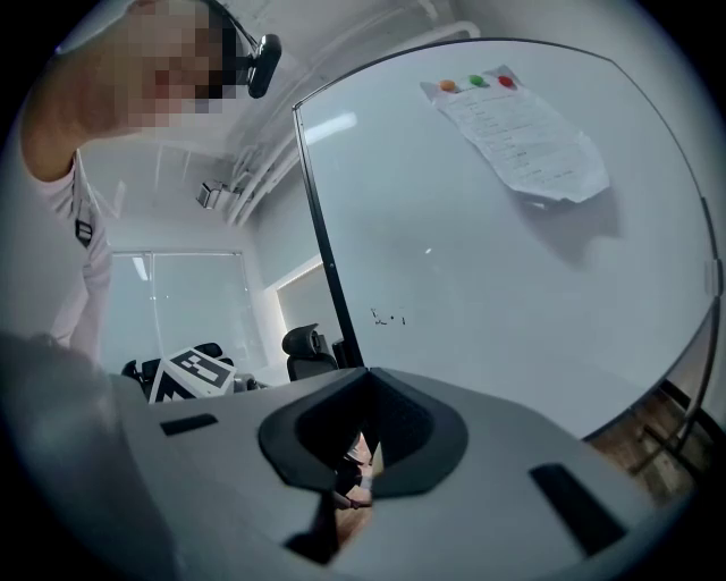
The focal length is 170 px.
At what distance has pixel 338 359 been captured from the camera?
0.250m

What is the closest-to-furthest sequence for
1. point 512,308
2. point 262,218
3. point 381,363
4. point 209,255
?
point 512,308 → point 381,363 → point 209,255 → point 262,218

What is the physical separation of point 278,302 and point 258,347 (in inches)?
27.50

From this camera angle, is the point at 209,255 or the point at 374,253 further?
the point at 209,255

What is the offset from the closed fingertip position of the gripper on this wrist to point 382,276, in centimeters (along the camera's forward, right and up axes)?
(12.4, 3.0, 6.9)

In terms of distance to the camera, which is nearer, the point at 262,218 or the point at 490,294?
the point at 490,294

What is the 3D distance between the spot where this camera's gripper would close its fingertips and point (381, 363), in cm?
14.2

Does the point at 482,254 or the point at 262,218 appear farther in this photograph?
the point at 262,218

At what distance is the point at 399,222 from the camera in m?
0.220

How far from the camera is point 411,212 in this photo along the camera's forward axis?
215 millimetres

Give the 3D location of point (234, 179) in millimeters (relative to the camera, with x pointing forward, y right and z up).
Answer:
(1649, -1676, 1374)

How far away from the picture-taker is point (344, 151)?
24.8 centimetres

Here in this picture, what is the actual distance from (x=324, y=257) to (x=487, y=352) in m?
0.266

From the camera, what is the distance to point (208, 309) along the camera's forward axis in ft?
5.281

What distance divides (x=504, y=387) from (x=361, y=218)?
31.1cm

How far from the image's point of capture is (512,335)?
17.3 centimetres

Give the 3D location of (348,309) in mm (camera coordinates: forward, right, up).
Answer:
(250, -25, -31)

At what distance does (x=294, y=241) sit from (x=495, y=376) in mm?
2044

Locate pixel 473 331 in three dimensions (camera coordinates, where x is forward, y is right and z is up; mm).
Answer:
(191, 134, -55)

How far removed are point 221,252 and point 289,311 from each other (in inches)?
48.52

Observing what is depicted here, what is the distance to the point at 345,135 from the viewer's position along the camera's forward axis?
0.809 feet

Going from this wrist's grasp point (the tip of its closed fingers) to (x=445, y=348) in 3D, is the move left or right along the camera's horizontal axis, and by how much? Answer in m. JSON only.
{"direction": "right", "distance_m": 0.109}

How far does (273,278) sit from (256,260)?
469 millimetres

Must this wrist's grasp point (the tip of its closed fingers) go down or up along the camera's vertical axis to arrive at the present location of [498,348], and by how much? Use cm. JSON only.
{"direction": "down", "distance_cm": 2.5}

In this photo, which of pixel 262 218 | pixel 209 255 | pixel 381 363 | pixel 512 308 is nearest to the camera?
pixel 512 308

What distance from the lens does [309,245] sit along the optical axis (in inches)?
68.14

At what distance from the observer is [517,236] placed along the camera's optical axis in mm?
167
